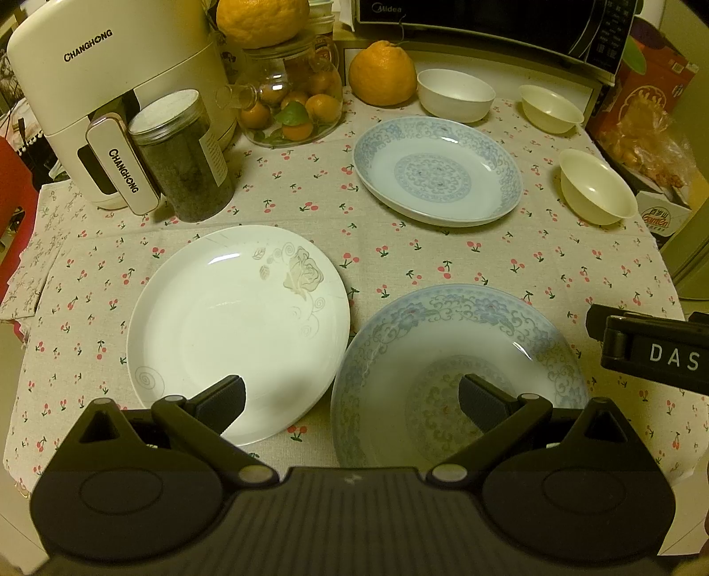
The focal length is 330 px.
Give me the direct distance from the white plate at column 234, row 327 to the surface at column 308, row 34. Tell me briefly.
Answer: It comes to 12.5 in.
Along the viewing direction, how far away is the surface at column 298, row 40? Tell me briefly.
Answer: Maybe 10.4 in.
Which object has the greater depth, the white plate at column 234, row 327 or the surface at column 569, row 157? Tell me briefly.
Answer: I'd go with the surface at column 569, row 157.
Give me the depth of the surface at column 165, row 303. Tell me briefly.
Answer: Approximately 9.5 in.
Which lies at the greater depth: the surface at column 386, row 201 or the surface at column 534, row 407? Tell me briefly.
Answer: It's the surface at column 386, row 201.
